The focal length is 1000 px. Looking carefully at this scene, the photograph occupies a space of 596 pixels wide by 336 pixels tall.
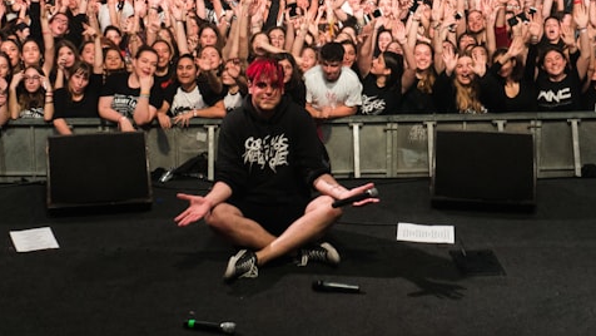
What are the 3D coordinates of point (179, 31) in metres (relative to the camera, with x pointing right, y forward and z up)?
(-1.00, 8.31, 1.14)

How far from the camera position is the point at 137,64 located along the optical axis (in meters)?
7.57

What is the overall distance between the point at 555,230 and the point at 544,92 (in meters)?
1.60

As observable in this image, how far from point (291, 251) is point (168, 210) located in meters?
1.50

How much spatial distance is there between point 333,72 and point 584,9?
112 inches

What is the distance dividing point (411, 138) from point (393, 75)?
559mm

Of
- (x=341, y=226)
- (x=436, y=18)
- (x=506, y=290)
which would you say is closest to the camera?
(x=506, y=290)

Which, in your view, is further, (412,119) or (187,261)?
(412,119)

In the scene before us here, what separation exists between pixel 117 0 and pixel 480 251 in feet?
17.1

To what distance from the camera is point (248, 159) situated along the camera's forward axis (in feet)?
19.7

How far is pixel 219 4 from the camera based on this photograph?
9903 millimetres

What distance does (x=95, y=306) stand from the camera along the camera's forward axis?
5.52 meters

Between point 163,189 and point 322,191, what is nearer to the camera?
point 322,191

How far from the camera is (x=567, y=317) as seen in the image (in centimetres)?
541

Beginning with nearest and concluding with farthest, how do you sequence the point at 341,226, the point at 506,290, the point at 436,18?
the point at 506,290 → the point at 341,226 → the point at 436,18

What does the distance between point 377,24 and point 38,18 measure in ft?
11.1

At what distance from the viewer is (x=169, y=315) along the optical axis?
17.7ft

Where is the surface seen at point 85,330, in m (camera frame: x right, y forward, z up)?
(-1.11, 5.22, -0.84)

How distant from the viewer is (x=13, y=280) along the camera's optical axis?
5.88m

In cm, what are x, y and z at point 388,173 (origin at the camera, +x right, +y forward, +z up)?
(70, 780, -4)

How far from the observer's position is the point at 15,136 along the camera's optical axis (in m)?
7.60

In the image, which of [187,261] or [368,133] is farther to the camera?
[368,133]

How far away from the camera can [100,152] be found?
6.94m
